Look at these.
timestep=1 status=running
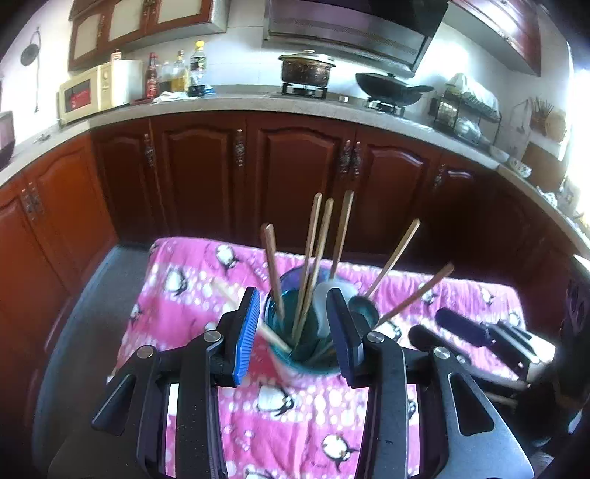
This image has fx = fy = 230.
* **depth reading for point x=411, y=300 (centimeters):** 19.9
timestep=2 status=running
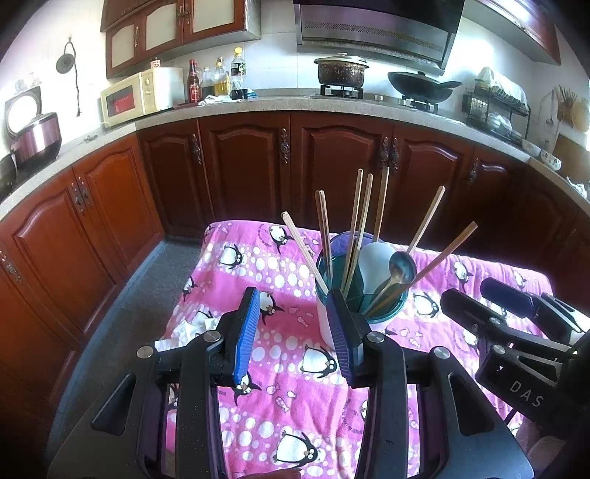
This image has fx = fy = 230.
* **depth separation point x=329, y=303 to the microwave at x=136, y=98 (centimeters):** 77.3
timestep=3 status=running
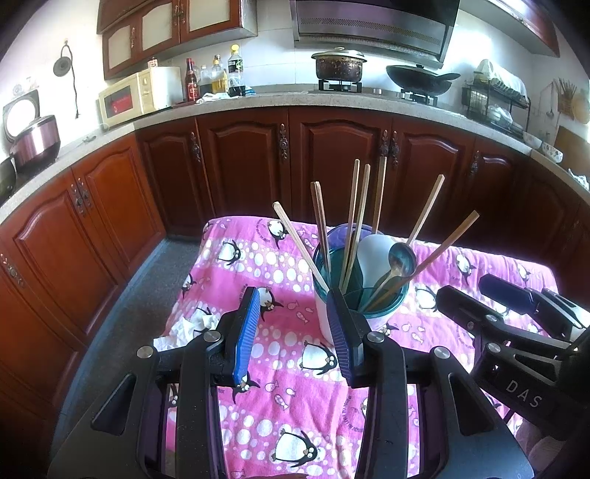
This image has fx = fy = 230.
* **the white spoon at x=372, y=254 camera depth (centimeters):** 28.0
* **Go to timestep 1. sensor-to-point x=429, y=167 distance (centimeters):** 80.5
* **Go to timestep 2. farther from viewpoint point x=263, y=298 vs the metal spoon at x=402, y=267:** point x=263, y=298
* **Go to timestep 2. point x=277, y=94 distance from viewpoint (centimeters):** 116.2
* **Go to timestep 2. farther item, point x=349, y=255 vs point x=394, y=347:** point x=349, y=255
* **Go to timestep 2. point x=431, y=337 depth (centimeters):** 30.6
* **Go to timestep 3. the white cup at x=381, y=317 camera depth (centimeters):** 22.0
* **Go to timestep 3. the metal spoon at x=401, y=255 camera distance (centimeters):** 23.2
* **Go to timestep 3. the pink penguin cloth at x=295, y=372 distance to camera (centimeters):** 27.1
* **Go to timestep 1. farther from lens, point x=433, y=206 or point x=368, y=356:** point x=433, y=206
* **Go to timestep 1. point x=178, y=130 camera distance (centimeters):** 72.3
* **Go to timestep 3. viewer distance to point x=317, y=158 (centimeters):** 87.1
